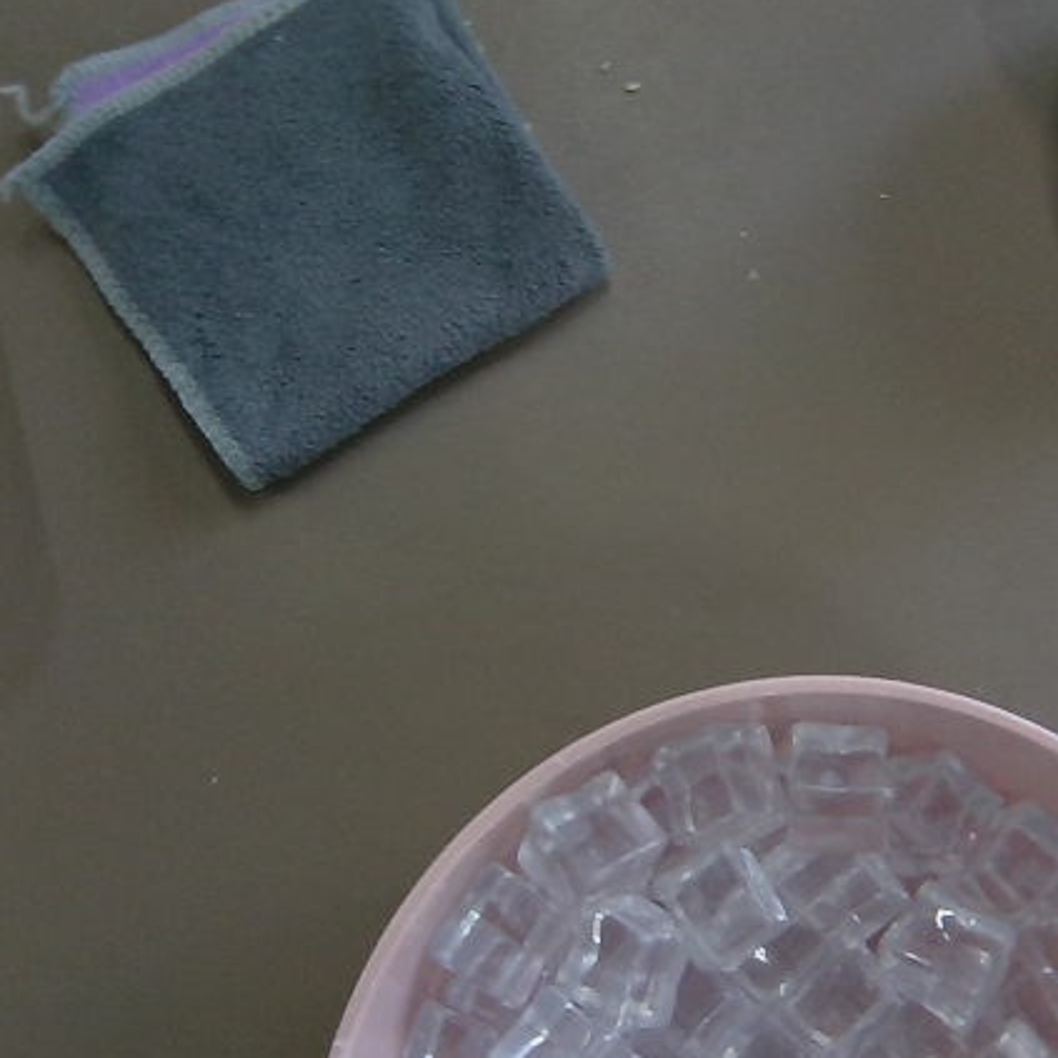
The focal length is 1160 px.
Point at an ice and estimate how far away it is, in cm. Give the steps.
Pixel: (624, 966)
Endpoints: (603, 1017), (651, 904)
Size in the image = sqrt((651 - 603)**2 + (1017 - 904)**2) = 123 px
Actual size ~ 2.8 cm
Depth = focal length * actual size / size in the image = 1160 * 2.8 / 123 = 26.4 cm
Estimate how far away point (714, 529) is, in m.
0.332
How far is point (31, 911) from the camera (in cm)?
31.4
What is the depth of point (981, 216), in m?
0.345
